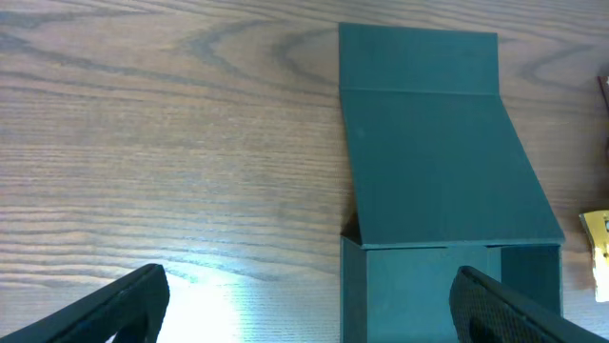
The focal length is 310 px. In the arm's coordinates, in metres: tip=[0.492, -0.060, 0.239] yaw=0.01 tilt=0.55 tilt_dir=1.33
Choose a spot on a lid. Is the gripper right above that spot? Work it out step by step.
Lid: at (449, 191)
Where the gripper would land: (272, 218)
Gap right in the image ~ 0.168 m
Gap up in the image ~ 0.030 m
Image right, in the arm's axes = (cos(yaw), sin(yaw)) = (cos(0.01), sin(0.01)) = (1.000, 0.010)
Image up, in the arm's axes = (-sin(yaw), cos(yaw)) = (-0.010, 1.000)
Move = gap right * image right + gap up * image up = 0.168 * (1.000, 0.010) + 0.030 * (-0.010, 1.000) = (0.168, 0.032) m
Target = tip + move = (0.492, -0.060) + (0.168, 0.032) = (0.660, -0.028) m
Length of the move = sqrt(0.168**2 + 0.032**2) = 0.171 m
Lined up (within 0.02 m)? 0.171 >= 0.02, so no
